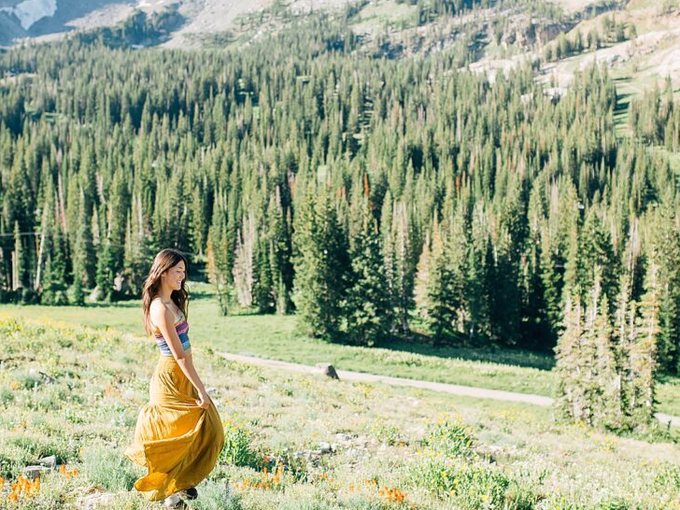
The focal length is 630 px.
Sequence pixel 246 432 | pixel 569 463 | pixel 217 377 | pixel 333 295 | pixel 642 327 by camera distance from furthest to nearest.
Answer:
pixel 333 295
pixel 642 327
pixel 217 377
pixel 569 463
pixel 246 432

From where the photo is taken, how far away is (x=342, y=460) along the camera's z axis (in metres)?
11.1

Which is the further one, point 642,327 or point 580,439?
point 642,327

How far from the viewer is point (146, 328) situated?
748 cm

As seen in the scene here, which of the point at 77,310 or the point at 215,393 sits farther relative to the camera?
the point at 77,310

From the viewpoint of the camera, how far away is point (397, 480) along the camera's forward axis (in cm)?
1007

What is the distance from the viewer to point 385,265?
66.6 meters

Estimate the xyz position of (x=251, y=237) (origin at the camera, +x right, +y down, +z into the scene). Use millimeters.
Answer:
(-11171, -2161, 78857)

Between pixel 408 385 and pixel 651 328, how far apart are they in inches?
591

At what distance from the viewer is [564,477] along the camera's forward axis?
12.0 meters

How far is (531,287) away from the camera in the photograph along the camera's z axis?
7630cm

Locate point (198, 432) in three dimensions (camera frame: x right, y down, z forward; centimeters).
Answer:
(-159, 200, 701)

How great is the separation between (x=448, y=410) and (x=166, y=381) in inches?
650

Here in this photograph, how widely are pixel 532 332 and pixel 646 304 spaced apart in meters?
34.7

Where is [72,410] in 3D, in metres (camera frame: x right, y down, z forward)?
(-4.94, 2.87, 11.39)

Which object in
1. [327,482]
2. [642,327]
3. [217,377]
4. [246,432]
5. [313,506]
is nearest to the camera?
[313,506]

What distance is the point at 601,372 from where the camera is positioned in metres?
32.1

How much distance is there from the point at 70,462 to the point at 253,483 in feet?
8.77

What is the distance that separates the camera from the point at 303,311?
2373 inches

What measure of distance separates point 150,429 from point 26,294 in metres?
75.8

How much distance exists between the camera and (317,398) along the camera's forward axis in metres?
18.0

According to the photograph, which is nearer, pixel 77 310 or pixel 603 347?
pixel 603 347

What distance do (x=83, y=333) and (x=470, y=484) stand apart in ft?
48.2
